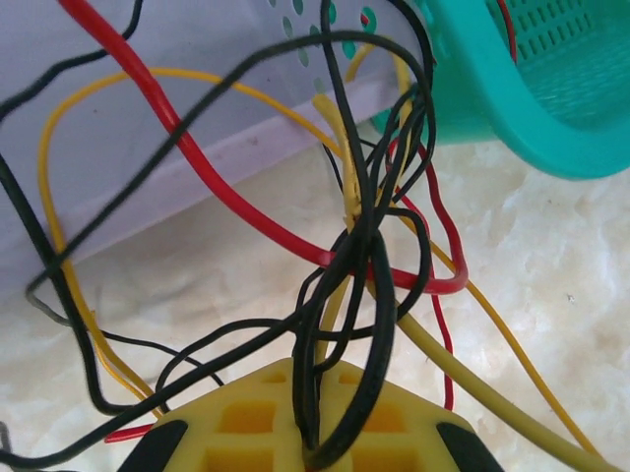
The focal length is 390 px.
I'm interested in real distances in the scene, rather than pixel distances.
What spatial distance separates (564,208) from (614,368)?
10.1 centimetres

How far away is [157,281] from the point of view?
16.4cm

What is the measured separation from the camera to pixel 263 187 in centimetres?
18.0

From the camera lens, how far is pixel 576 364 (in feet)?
0.733

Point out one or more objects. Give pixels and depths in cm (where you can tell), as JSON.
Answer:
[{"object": "red strand", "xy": [226, 193]}, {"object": "knot", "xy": [358, 231]}, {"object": "lavender basket", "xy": [127, 108], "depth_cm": 16.4}]

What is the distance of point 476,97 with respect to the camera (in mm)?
94

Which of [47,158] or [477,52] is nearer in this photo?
[477,52]

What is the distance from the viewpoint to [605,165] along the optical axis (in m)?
0.100

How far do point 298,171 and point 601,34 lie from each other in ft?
0.746

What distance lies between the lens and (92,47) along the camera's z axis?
0.161 metres

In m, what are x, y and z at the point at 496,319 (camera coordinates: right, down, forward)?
(0.103, 0.044, 0.211)

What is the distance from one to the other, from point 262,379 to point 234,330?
3.73 inches

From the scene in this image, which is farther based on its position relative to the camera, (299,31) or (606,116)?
(299,31)

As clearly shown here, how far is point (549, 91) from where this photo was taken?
0.197 m

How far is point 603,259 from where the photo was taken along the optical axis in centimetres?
23.7

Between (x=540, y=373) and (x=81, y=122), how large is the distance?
0.263 metres

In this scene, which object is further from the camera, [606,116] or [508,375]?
[508,375]

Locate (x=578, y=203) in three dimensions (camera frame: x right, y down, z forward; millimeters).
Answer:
(166, -22, 235)
